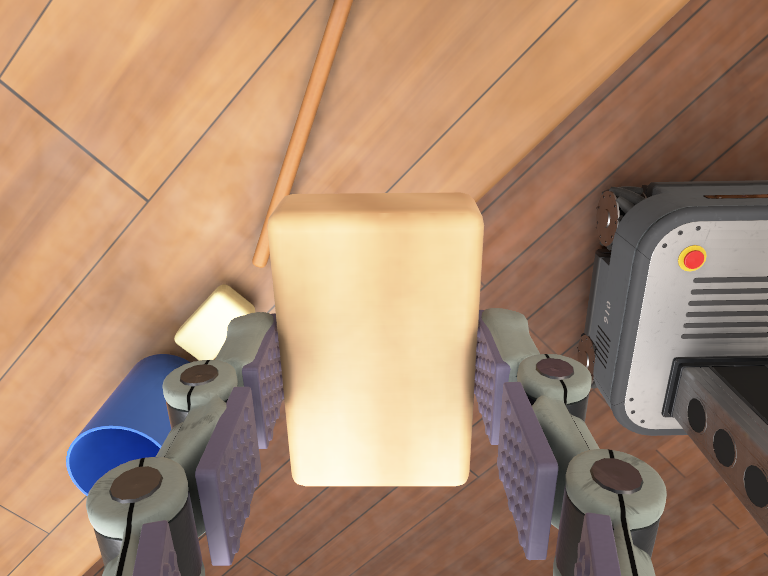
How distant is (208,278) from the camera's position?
0.44m

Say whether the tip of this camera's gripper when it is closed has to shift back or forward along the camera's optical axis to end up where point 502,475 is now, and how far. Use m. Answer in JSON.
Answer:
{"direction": "back", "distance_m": 0.019}

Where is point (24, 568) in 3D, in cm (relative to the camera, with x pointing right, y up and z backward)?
(-35.2, -27.5, -56.2)

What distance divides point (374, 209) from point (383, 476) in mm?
74

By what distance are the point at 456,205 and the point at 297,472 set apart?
8.4 centimetres

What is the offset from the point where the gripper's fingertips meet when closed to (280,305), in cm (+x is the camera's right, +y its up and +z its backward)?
(-2.3, 1.9, 0.1)

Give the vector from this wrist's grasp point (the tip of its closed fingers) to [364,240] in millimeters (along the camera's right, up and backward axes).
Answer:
(-3, 34, 9)

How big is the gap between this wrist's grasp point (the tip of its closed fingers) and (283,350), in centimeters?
2.5

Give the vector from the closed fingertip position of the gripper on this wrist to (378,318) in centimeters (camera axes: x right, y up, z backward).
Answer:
(0.0, 1.6, 0.1)

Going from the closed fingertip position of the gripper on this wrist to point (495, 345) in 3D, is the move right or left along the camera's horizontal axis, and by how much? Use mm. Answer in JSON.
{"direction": "right", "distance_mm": 27}

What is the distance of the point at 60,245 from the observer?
1.411 feet

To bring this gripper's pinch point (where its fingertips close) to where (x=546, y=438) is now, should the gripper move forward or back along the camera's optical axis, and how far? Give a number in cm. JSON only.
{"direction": "back", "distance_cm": 3.2}

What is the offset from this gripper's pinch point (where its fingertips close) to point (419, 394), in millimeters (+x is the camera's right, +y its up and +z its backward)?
(10, -4, -8)

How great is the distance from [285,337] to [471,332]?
0.149 feet

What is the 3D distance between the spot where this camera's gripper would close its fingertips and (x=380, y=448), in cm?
2.5

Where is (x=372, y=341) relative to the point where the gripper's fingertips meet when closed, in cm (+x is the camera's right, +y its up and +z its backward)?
(-0.1, 1.0, -0.2)

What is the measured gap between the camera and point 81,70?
1.252 feet

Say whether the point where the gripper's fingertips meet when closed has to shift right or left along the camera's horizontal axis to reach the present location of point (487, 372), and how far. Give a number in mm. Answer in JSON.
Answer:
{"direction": "right", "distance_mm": 26}

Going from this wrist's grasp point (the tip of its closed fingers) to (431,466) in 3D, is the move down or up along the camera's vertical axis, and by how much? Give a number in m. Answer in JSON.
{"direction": "down", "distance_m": 0.025}

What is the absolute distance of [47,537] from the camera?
0.55 meters
